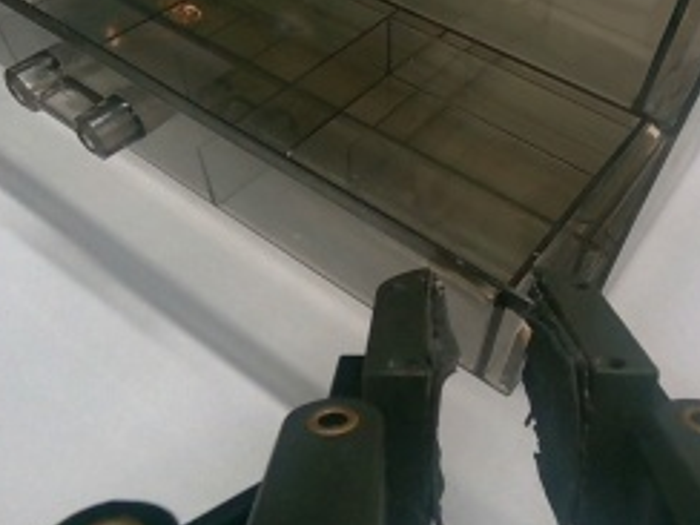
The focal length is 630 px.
(1) Which has more distance from the camera: pixel (446, 213) or pixel (483, 428)?
Solution: pixel (446, 213)
(2) What depth does the camera see pixel (96, 337) at (metres)? Round it. Just the number.
Solution: 0.17
(3) Pixel (87, 213) or pixel (219, 448): which one is farther away from the camera?
Solution: pixel (87, 213)
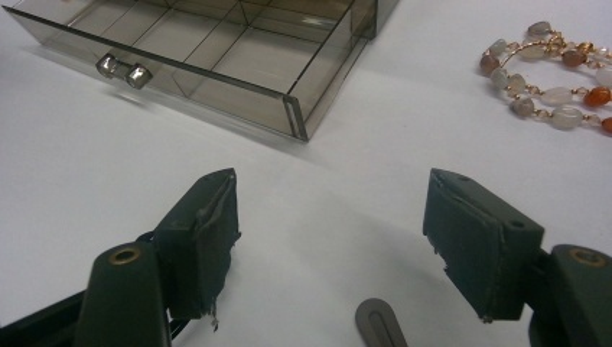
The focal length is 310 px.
(4) Which has more distance from the camera: pixel (472, 97) or pixel (371, 295)?
Solution: pixel (472, 97)
(5) What depth does the camera see pixel (596, 41) at (metres)? Round it. Just the number.
Solution: 0.16
(6) Pixel (218, 149) or pixel (380, 330): which one is farther away from the camera?
Solution: pixel (218, 149)
